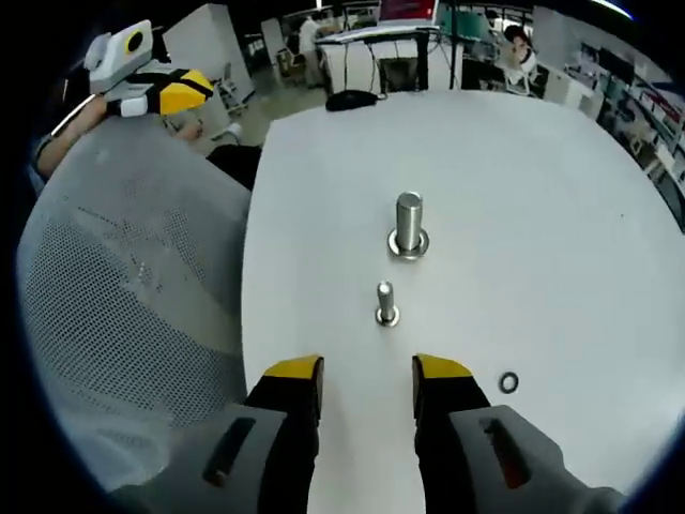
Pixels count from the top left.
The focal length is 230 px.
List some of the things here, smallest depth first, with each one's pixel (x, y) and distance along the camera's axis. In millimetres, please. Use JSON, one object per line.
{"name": "silver metal bolt", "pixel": [387, 313], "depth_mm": 161}
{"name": "silver metal bolt", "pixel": [408, 241], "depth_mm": 180}
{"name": "black computer mouse", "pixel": [345, 100], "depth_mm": 392}

